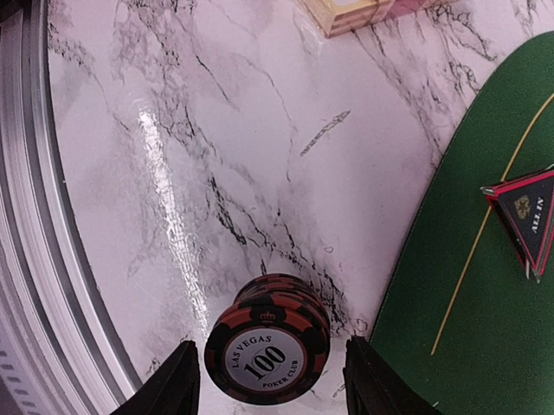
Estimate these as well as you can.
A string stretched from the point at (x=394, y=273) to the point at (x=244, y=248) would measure 2.6 inches.
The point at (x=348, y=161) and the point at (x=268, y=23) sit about 2.8 inches from each other.
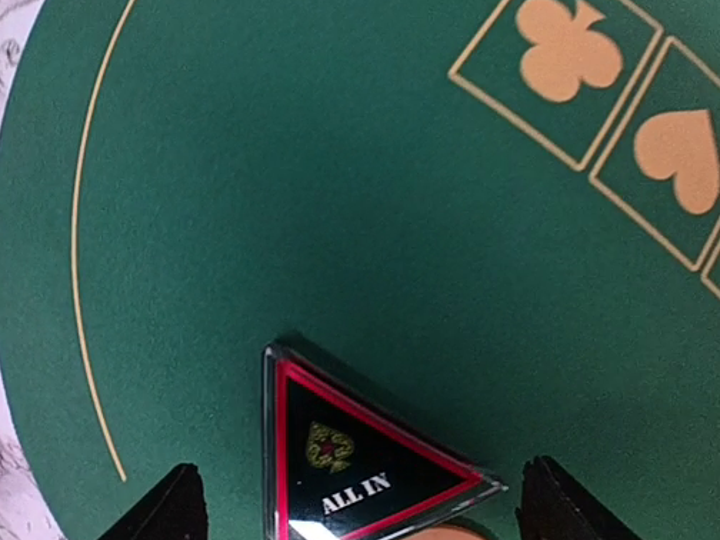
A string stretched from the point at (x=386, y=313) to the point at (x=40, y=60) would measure 5.2 inches.
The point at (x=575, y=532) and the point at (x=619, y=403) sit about 2.3 inches from each other.
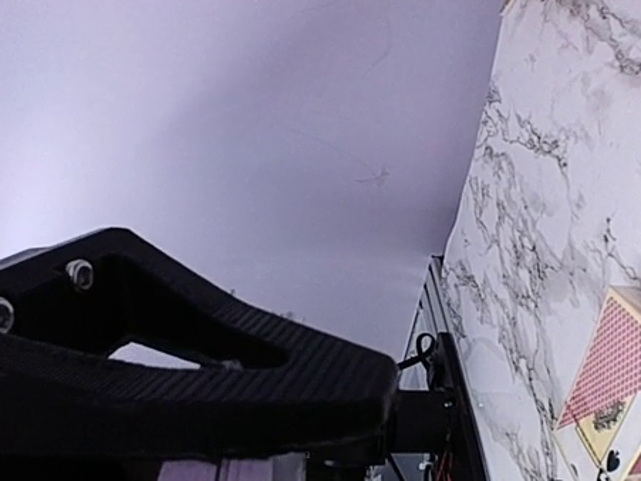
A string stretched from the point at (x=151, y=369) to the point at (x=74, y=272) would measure 1.4 inches.
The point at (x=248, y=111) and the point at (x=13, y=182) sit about 12.8 inches from each other.
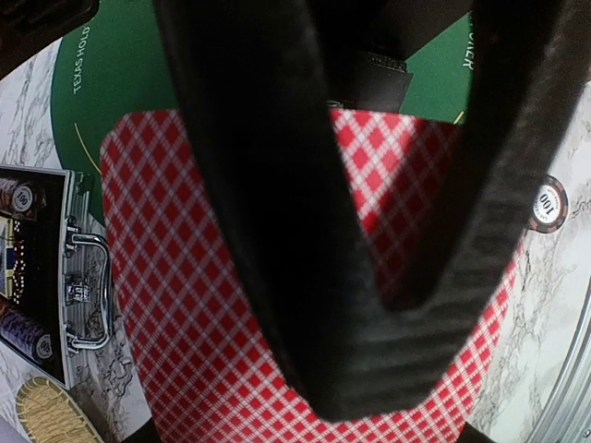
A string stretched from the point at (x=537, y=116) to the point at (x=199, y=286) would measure 2.0 inches.
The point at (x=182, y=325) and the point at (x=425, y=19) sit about 3.3 inches from each other.
